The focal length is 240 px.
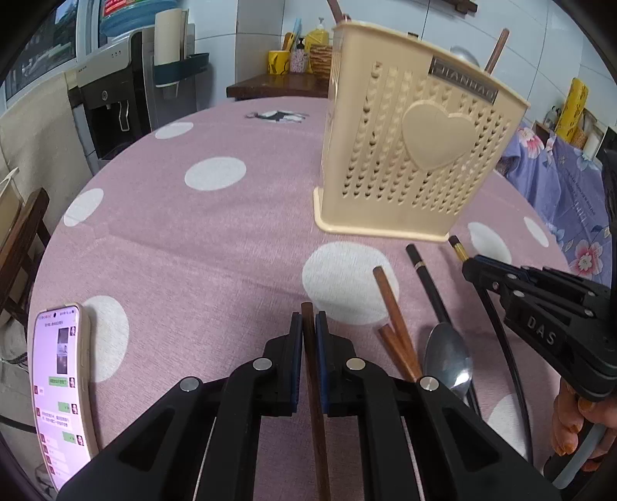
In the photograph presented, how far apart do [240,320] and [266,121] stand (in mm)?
329

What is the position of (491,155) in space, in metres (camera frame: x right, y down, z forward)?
(0.134, -0.076, 0.123)

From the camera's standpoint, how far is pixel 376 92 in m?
0.101

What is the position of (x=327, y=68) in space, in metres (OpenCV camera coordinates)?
(0.054, -0.544, 0.510)

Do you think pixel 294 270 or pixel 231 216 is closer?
pixel 294 270

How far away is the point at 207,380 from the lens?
4.42 inches

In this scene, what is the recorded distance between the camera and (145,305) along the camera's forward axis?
133 millimetres

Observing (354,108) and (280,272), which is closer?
(354,108)

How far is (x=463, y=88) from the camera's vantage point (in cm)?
8.8

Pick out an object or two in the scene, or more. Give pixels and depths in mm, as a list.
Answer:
- tabletop [200, 246]: 169 mm

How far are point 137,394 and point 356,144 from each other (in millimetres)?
204

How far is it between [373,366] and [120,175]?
345 millimetres

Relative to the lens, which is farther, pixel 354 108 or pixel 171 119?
pixel 171 119

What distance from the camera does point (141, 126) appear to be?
0.457 m

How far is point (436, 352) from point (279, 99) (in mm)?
534

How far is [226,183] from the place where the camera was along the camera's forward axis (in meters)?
0.220

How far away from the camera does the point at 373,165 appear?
143 millimetres

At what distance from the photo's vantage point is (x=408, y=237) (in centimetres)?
19.5
